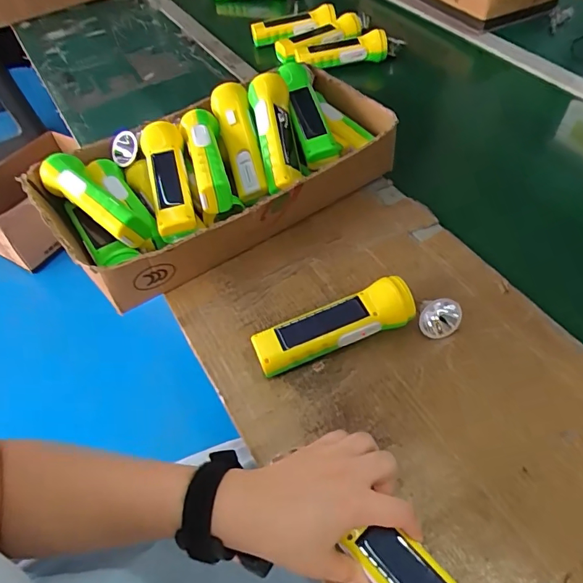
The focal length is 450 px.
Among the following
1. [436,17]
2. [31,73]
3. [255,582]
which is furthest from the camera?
[31,73]

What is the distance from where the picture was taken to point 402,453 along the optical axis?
0.404 metres

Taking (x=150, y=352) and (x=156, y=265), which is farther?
(x=150, y=352)

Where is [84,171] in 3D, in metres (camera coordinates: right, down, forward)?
(-0.246, -0.142, 0.540)

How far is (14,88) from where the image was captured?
1.564m

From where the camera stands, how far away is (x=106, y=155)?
587mm

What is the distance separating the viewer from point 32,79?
1.486 meters

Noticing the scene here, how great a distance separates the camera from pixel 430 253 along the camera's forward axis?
545mm

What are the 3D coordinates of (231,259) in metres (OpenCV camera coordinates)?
(-0.072, -0.038, 0.548)

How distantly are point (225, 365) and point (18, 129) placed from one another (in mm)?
1540

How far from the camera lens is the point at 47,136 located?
1510 mm

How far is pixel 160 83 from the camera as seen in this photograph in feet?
2.734

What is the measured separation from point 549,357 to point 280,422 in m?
0.277

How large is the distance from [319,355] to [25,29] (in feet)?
3.257

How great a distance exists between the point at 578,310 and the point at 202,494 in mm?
978

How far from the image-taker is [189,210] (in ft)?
1.645

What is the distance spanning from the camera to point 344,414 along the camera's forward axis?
1.408ft

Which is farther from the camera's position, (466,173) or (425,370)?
(466,173)

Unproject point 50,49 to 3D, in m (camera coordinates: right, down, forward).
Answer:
(-0.478, -0.481, 0.901)

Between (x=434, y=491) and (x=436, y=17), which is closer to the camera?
(x=434, y=491)

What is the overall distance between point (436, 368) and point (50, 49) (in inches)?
37.27

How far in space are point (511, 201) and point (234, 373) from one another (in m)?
0.848

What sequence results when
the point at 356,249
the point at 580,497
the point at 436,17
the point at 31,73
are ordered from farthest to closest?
the point at 31,73, the point at 436,17, the point at 356,249, the point at 580,497
